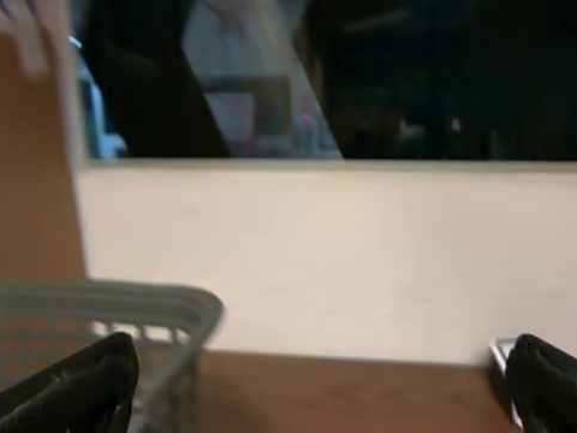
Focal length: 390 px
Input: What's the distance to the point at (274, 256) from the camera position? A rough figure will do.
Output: Roughly 73 centimeters
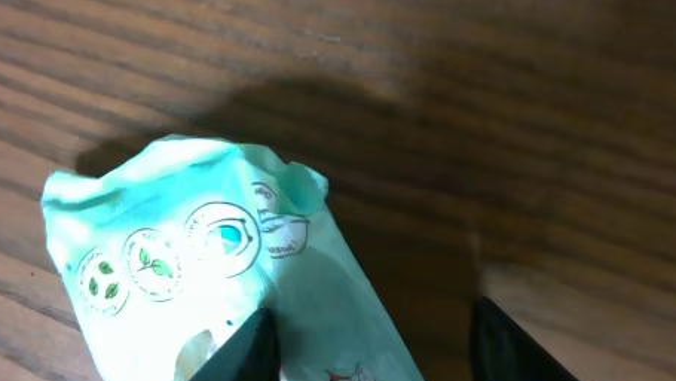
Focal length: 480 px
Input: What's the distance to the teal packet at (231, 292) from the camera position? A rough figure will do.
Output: Roughly 10 centimeters
